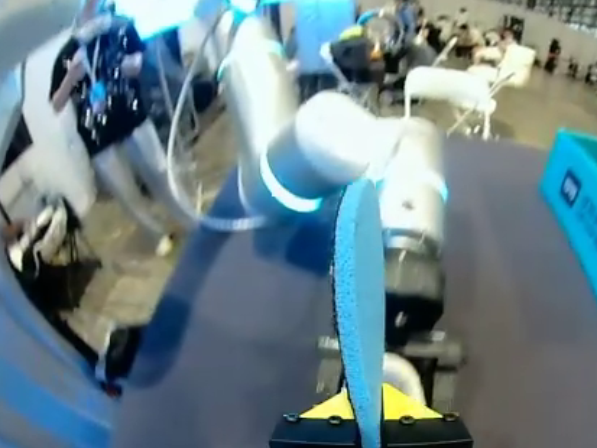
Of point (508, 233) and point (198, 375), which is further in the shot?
point (508, 233)

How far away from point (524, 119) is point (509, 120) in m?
0.316

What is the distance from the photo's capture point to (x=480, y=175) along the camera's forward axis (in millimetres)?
524

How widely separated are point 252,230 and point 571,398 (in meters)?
0.504

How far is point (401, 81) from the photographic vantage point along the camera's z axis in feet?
9.942

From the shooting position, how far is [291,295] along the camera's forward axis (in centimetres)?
37.7

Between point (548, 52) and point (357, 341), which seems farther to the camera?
point (548, 52)

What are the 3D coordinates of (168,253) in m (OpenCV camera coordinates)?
(-0.803, 0.147, 1.740)

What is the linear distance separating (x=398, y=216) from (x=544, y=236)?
1.022 feet

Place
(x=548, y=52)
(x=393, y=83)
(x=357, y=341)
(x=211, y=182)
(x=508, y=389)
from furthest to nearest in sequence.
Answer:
(x=548, y=52), (x=393, y=83), (x=211, y=182), (x=508, y=389), (x=357, y=341)

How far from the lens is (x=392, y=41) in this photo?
2621 millimetres

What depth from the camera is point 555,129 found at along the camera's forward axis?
100.61 inches

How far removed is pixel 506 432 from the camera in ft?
0.619

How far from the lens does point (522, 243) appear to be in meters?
0.373

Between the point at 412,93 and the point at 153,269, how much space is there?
1692 millimetres

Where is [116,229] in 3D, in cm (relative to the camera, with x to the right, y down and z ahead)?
(-147.4, -2.6, 212.8)

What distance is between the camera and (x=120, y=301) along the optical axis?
1514mm

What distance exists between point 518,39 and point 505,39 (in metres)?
0.354

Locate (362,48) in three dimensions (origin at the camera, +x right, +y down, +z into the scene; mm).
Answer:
(415, -1447, 2150)

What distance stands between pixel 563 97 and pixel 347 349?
20.400 feet

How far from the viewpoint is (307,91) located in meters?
3.316

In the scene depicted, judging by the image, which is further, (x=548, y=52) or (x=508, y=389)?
(x=548, y=52)

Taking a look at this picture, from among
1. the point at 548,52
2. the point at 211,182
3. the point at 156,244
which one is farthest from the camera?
the point at 548,52
